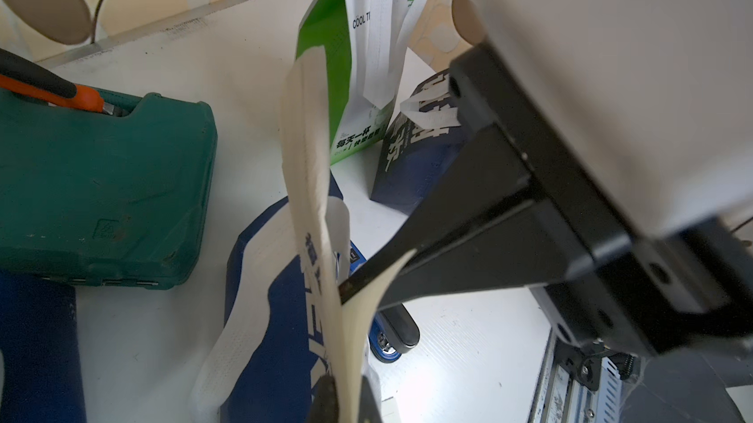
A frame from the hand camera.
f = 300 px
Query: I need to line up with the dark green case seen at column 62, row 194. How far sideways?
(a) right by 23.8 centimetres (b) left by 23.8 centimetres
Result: b
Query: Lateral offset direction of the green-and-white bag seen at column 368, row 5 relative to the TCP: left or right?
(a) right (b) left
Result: a
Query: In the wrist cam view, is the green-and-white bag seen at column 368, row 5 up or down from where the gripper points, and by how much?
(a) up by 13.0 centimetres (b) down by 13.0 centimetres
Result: a
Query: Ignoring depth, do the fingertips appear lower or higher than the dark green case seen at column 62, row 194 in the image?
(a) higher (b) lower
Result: b
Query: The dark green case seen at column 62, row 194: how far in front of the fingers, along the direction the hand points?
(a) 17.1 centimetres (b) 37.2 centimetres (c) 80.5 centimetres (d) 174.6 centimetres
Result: a
